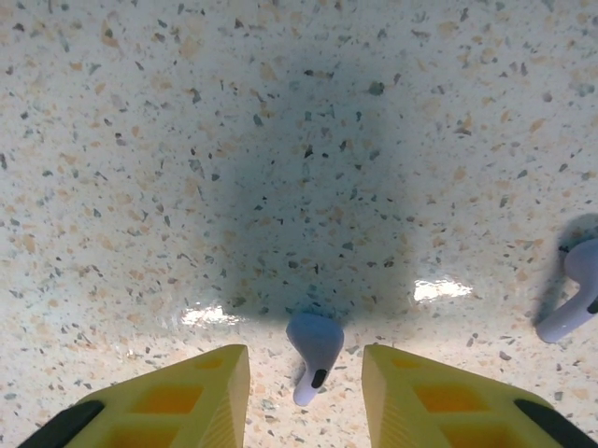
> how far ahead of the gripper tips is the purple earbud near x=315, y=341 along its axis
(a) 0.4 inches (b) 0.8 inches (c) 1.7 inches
a
